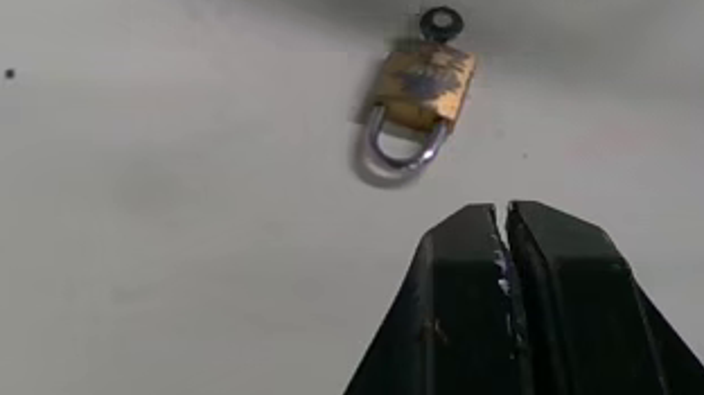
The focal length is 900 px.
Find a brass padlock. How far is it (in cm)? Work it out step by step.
Location: (423, 82)
Edges: (379, 73), (461, 104)
Size in the image = sqrt((461 - 379)^2 + (104 - 73)^2) = 88 px
True size ≈ 2.2 cm
Depth = focal length * true size / size in the image = 900 * 2.2 / 88 = 22.5 cm
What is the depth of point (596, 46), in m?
0.245
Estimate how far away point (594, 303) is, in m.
0.072
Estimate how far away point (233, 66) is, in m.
0.231
